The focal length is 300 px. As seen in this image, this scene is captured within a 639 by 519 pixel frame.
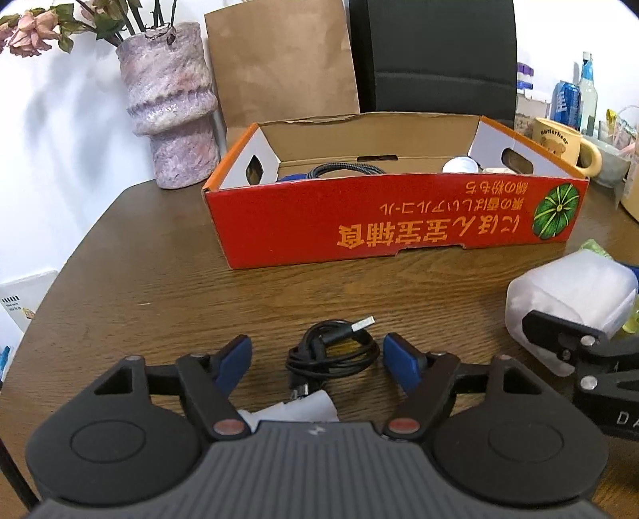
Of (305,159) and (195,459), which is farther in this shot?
(305,159)

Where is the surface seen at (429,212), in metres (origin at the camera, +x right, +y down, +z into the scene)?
(0.081, -0.039, 0.202)

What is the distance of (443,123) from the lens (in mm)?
366

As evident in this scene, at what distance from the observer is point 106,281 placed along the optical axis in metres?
0.244

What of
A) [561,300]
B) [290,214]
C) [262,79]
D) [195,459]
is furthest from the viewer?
[262,79]

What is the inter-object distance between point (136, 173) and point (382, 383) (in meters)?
0.557

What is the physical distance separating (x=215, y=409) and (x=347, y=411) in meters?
0.092

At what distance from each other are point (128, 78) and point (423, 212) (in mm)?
398

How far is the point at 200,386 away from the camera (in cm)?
7.6

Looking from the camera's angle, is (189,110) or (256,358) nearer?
(256,358)

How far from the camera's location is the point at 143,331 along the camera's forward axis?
7.55 inches

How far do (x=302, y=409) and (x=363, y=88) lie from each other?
427mm

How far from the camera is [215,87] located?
383mm

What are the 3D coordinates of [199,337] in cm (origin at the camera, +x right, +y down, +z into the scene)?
(-7.9, 4.8, 18.5)

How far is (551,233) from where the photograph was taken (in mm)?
217

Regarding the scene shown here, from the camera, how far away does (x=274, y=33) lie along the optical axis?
32.6cm

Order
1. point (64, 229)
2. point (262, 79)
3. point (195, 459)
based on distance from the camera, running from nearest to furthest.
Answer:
point (195, 459), point (262, 79), point (64, 229)

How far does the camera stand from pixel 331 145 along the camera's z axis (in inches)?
15.42

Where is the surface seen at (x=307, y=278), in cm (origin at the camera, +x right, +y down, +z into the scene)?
(-0.8, 0.9, 22.1)

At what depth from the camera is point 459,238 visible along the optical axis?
220 mm

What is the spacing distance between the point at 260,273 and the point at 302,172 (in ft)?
0.662

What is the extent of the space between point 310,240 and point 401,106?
0.927 ft
